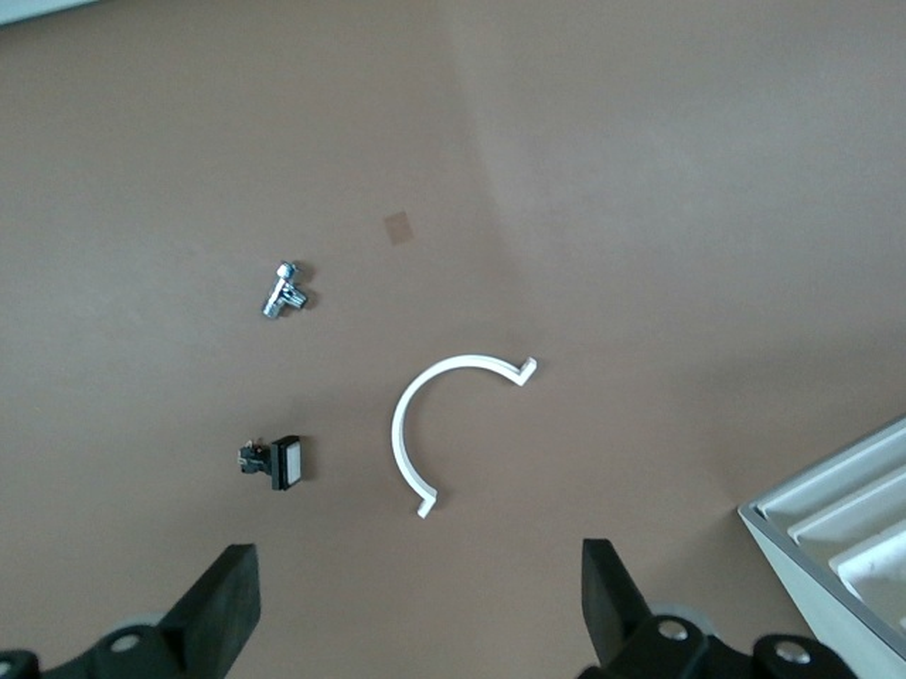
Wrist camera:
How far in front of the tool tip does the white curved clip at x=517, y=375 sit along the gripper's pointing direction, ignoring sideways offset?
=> 38.5 cm.
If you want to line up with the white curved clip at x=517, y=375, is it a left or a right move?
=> Right.
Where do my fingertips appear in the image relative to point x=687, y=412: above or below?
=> Below.
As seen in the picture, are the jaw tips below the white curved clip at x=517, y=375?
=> Yes.
